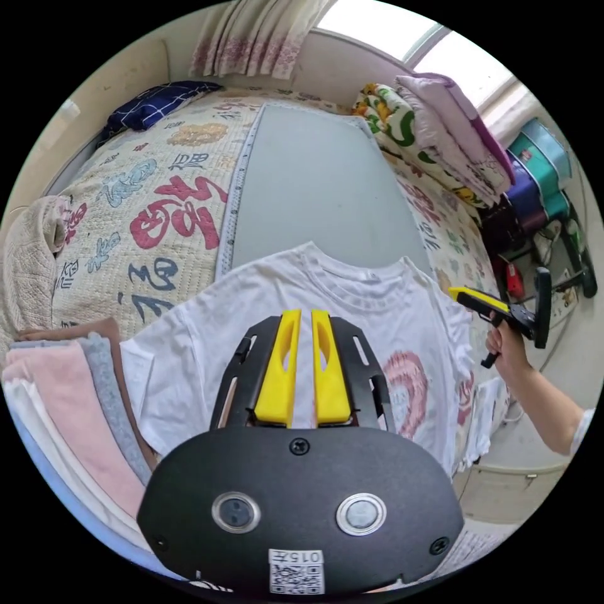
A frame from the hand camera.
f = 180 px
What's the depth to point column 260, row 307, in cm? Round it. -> Roughly 29 cm
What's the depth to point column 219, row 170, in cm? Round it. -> Roughly 34 cm
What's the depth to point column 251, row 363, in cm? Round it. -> Roughly 8 cm
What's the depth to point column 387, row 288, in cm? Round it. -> Roughly 38 cm
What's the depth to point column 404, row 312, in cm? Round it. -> Roughly 38 cm
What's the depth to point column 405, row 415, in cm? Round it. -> Roughly 32 cm
